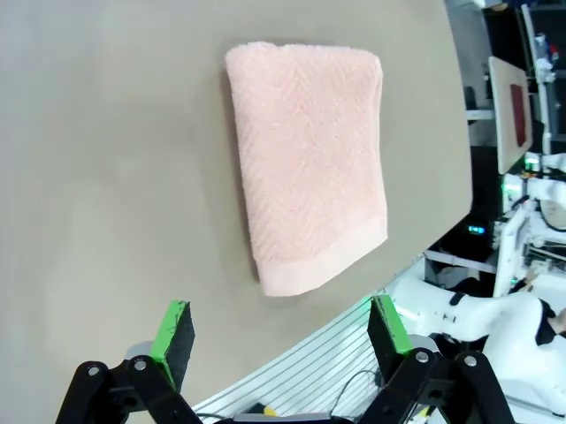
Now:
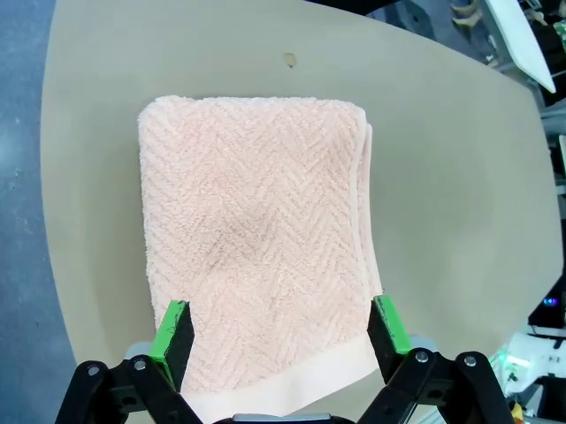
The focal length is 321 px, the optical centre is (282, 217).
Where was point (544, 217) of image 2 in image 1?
[438, 143]
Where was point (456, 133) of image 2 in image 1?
[246, 23]
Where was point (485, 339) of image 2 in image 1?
[306, 308]
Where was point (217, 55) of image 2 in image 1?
out of view
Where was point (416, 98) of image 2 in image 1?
out of view
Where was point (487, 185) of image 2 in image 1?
hidden
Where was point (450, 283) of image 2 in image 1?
[212, 240]
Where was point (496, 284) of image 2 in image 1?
hidden
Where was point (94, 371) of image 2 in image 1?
on the gripper
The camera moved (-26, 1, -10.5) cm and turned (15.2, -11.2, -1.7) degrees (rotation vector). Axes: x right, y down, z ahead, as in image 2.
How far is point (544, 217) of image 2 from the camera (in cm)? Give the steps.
In image 1: (438, 143)
Lens distortion: too large to triangulate
Depth by eye ≈ 66.3 cm
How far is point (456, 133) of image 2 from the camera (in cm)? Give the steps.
In image 1: (246, 23)
Lens distortion: too large to triangulate
Depth by eye ≈ 47.1 cm
